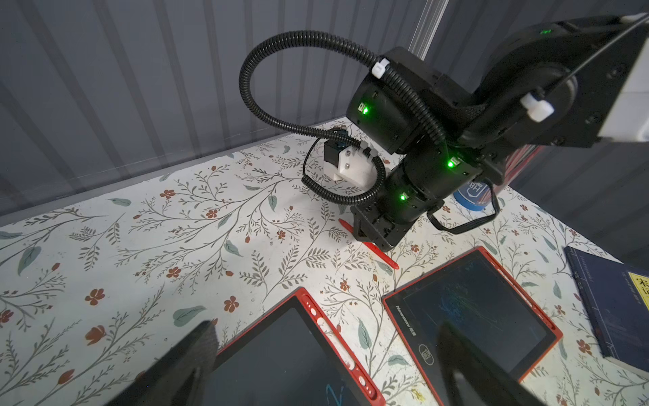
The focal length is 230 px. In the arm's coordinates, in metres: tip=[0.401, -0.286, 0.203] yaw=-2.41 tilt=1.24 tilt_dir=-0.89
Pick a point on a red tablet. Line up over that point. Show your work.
Red tablet: at (289, 361)
Spot straight below the gripper: (295, 391)
Offset right in the picture ≈ -0.008 m
Offset up in the picture ≈ 0.022 m
Picture right, in the arm's axes = (cos(yaw), sin(yaw)) = (cos(-2.41), sin(-2.41)) = (-0.744, -0.668)
Picture up, in the arm's axes = (-sin(yaw), cos(yaw)) = (0.668, -0.744)
Move = offset right × picture right + offset up × picture up = -0.008 × (-0.744, -0.668) + 0.022 × (0.668, -0.744) = (0.021, -0.011) m
Goal = tip + move = (0.401, -0.286) + (0.021, -0.011) = (0.422, -0.297) m
Distance to move = √(0.021² + (-0.011)²) = 0.024 m
Lined up before the move (within 0.02 m)? 0.024 ≥ 0.02, so no
